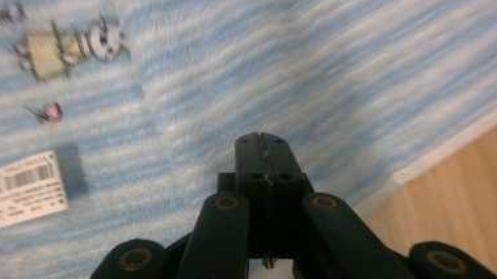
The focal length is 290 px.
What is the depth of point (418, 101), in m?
0.144
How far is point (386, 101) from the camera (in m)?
0.143
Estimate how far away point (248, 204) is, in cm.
7.2
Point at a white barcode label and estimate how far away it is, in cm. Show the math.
Location: (22, 187)
Opposite edges: (15, 161), (31, 218)
Size in the image = √((31 - 15)² + (218 - 161)²) = 59 px
Actual size ≈ 2.8 cm
Distance = focal length · actual size / size in the image = 290 · 2.8 / 59 = 13.8 cm
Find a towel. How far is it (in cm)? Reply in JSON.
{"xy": [346, 67], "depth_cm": 14.2}
